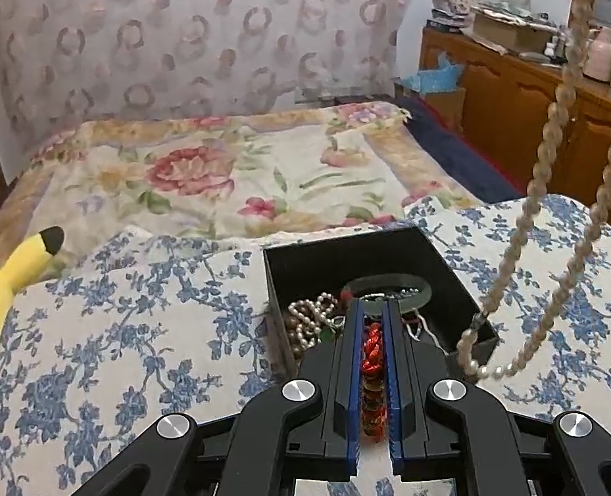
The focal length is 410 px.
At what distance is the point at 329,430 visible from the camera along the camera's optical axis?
0.076 metres

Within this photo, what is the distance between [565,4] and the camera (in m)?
1.443

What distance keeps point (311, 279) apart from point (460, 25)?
2.063 m

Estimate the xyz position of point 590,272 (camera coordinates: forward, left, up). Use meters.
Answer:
(0.348, -0.295, -0.032)

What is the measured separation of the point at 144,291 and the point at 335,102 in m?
2.022

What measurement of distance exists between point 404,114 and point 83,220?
44.60 inches

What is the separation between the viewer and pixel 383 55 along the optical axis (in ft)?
6.567

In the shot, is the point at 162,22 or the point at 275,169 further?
the point at 162,22

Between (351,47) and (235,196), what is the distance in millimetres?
1434

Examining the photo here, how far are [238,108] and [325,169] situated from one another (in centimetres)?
116.1

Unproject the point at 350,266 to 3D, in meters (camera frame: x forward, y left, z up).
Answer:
(0.327, -0.037, -0.015)

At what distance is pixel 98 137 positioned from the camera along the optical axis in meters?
1.185

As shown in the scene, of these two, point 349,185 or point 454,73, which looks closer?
point 349,185

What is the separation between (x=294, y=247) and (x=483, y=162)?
1.015 m

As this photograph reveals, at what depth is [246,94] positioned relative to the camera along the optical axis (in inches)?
79.74

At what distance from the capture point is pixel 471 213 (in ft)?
1.424

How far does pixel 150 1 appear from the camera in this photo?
1.585m

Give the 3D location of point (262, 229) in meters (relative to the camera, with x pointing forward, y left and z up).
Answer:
(0.869, 0.092, 0.038)

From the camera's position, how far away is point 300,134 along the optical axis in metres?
1.289

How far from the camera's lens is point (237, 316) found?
0.327 meters

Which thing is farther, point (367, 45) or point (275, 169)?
point (367, 45)

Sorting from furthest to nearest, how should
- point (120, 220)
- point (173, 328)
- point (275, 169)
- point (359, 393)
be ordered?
point (275, 169) > point (120, 220) > point (173, 328) > point (359, 393)

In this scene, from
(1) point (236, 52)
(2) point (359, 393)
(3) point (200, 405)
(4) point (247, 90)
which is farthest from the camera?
(4) point (247, 90)
